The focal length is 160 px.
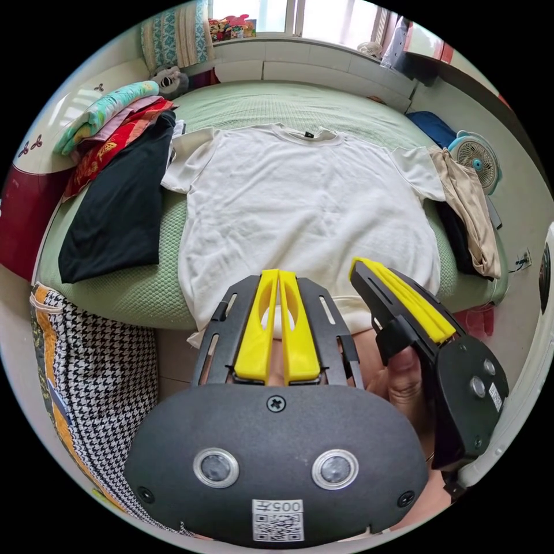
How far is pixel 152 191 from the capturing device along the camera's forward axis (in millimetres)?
211

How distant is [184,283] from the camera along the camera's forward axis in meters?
0.219

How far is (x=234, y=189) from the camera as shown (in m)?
0.257

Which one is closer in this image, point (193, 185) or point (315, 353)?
point (315, 353)

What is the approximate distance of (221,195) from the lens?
0.252m

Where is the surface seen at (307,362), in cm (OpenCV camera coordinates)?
(1.2, 3.6, 6.6)

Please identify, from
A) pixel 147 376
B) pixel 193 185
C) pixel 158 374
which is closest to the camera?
pixel 193 185

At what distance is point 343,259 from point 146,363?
77.4 centimetres

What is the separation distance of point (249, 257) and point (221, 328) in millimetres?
160

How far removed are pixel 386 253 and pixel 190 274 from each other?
12.29 inches

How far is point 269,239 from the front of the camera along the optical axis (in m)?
0.231

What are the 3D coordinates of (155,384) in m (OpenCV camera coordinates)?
(-0.546, 0.458, 0.498)

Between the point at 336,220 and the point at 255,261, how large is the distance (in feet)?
0.473

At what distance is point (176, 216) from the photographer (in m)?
0.243

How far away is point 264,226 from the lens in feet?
0.779

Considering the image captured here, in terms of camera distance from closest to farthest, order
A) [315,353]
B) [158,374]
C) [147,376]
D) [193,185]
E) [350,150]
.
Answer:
[315,353] < [193,185] < [350,150] < [147,376] < [158,374]

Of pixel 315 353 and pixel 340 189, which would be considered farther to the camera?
pixel 340 189

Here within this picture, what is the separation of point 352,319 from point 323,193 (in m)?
0.218

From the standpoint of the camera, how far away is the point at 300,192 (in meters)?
0.260

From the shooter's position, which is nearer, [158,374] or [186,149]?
[186,149]

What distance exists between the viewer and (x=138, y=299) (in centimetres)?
21.8

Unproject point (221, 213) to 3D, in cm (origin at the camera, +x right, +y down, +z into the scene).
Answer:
(-9.5, -11.0, 24.4)

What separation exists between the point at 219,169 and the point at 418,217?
0.425m
